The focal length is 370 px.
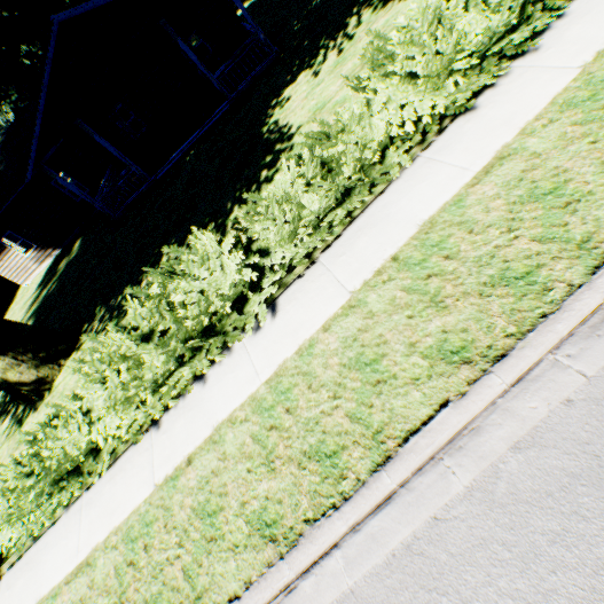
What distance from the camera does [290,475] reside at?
4.17 m

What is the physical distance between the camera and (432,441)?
342cm

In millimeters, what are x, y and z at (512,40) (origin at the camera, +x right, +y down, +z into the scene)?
(3039, -3779, 5122)

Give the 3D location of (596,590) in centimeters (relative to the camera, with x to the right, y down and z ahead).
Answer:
(188, 184, 249)

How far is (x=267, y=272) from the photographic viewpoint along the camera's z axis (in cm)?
591

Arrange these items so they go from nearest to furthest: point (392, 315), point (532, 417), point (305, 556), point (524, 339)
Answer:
point (532, 417), point (524, 339), point (305, 556), point (392, 315)

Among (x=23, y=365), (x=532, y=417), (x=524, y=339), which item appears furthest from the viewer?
(x=23, y=365)

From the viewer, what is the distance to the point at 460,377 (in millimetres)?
3543

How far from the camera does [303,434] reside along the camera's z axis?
432 cm

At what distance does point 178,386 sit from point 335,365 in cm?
271

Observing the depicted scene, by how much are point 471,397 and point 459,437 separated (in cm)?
38

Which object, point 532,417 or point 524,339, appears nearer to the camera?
point 532,417

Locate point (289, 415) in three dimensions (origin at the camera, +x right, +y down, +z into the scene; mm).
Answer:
(-160, 1379, 4589)

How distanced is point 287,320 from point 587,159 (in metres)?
4.05

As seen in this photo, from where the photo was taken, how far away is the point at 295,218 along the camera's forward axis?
18.4ft

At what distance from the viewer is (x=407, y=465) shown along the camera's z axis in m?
3.45

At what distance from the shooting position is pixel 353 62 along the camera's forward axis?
360 inches

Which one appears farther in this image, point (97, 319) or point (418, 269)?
point (97, 319)

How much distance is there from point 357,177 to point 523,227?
2.37m

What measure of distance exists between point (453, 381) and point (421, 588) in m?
1.67

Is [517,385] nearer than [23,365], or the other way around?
[517,385]

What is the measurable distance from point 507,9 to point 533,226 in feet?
12.1

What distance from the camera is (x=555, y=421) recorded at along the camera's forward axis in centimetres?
304
